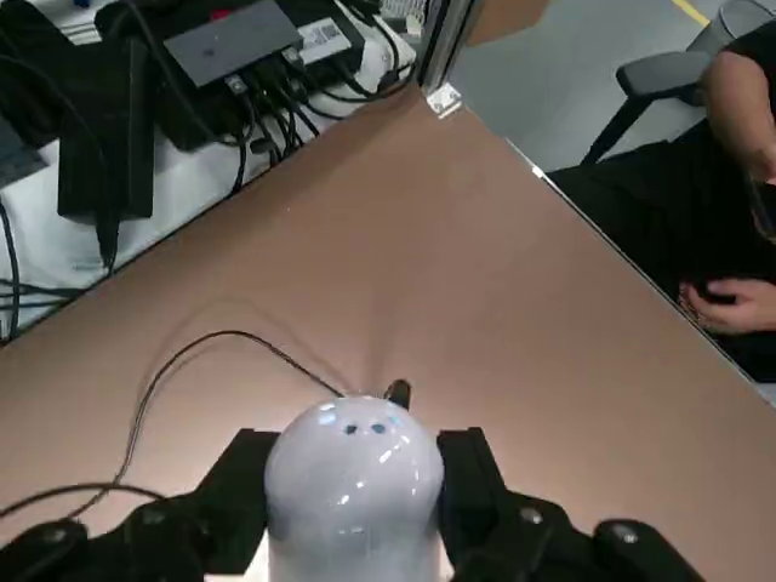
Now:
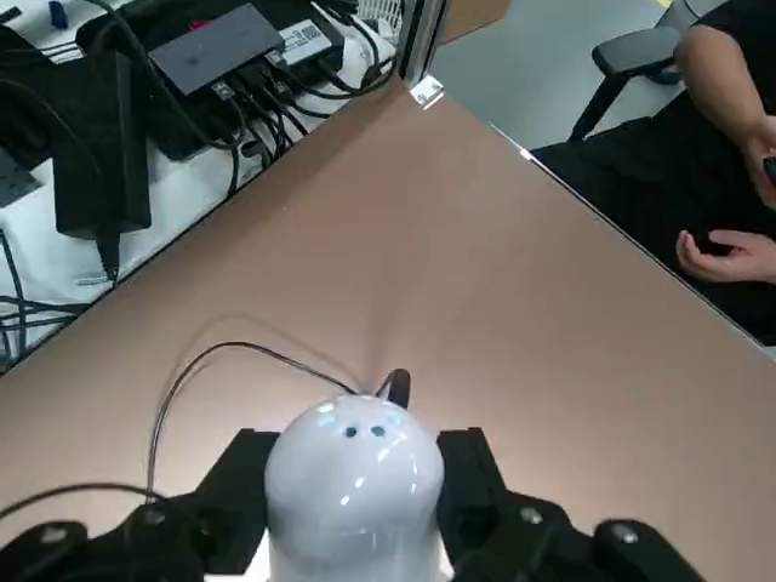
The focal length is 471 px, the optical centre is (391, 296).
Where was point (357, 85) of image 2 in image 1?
[373, 89]
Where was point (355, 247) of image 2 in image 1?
[356, 254]
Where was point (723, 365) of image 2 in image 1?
[720, 405]
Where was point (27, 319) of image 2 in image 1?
[20, 300]
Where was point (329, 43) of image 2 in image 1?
[348, 43]
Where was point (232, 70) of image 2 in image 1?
[247, 65]
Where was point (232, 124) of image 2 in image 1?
[242, 119]
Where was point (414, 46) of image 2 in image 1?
[434, 52]
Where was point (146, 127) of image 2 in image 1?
[155, 116]
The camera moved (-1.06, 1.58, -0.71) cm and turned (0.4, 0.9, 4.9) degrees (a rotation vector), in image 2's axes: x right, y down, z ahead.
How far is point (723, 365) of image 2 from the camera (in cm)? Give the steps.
In image 1: (720, 405)
Lens distortion: small
With the camera's turn undone = (720, 405) rotated by (-0.4, -0.9, -4.9) degrees = (718, 379)
Parallax in y = 379 − 365 = 14 px
Pixels from centre = 379 − 296 = 83 px
Depth = (focal length × move down − pixels from centre × move ahead) ÷ parallax = (471 × 1.58 − 83 × (-0.71)) ÷ 14 = (744.18 − (-58.93)) ÷ 14 = 803.11 ÷ 14 = 57.4 cm
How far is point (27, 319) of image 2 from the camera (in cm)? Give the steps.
In image 1: (20, 300)
Lens distortion: small
With the camera's turn undone = (20, 300) rotated by (-0.4, -0.9, -4.9) degrees = (10, 336)
Parallax in x = 10 − 27 = -17 px
Pixels from centre = 10 − 391 = -381 px
Depth = (focal length × move right − pixels from centre × move ahead) ÷ parallax = (471 × (-1.06) − (-381) × (-0.71)) ÷ (-17) = (-499.26 − 270.51) ÷ (-17) = -769.77 ÷ (-17) = 45.3 cm
